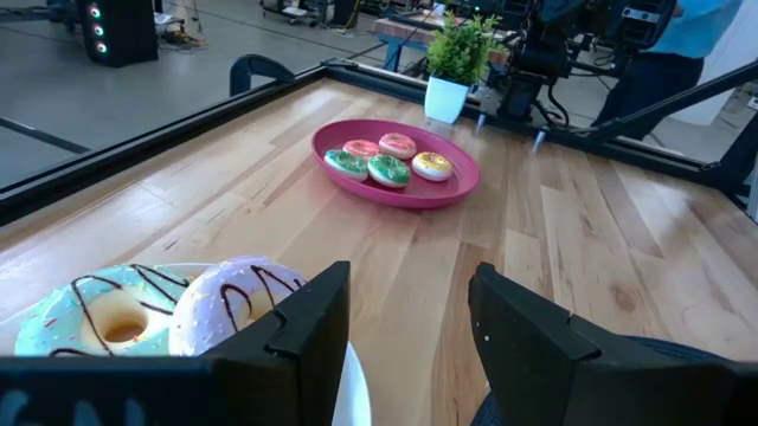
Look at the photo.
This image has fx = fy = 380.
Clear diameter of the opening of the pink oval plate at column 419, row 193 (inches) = 7.4
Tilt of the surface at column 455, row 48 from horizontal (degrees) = 67
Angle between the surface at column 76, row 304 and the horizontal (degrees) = 11
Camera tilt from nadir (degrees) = 58
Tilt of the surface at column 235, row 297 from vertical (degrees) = 57
